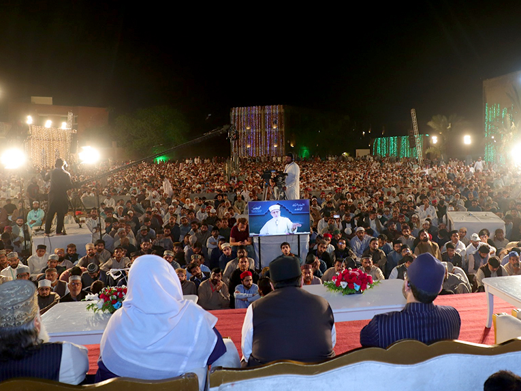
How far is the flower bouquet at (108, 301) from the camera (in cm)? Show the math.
Edges: (84, 299), (124, 299)
Actual size ≈ 34.5 cm
Size in the image = 124 - 84 = 40 px
Focal length ≈ 460 px
Distance from the camera = focal length * actual size / size in the image = 460 * 34.5 / 40 = 396.8 cm
